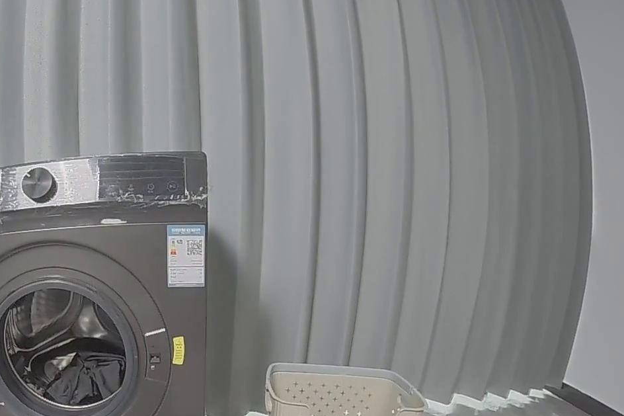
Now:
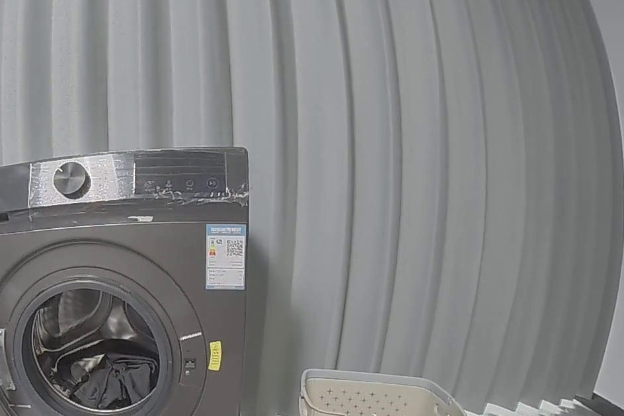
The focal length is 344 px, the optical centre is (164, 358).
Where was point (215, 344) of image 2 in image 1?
[178, 339]
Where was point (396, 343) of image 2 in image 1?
[364, 337]
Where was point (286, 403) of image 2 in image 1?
[256, 397]
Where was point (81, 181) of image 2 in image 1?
[48, 186]
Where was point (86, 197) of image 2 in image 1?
[53, 201]
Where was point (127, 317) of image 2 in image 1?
[97, 316]
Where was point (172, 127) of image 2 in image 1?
[141, 130]
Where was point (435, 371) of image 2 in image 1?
[402, 363]
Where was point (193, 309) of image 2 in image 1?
[156, 306]
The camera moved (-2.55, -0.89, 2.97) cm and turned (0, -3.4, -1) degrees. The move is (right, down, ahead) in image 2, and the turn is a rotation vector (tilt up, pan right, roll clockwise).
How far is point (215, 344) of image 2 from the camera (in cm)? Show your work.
In image 1: (178, 339)
Lens distortion: small
With the camera's turn undone = (178, 339) rotated by (0, 3.4, 1) degrees = (199, 339)
Disparity in x = 199 - 215 = -16 px
Pixels from centre = 199 - 164 = 35 px
Depth = (focal length * move right - pixels from centre * move ahead) / disparity = (344 * (-2.55) - 35 * 2.97) / (-16) = (-877.2 - 103.95) / (-16) = -981.15 / (-16) = 61.3 cm
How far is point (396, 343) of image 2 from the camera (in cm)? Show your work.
In image 1: (364, 337)
Lens distortion: too large to triangulate
Depth by eye ≈ 112.5 cm
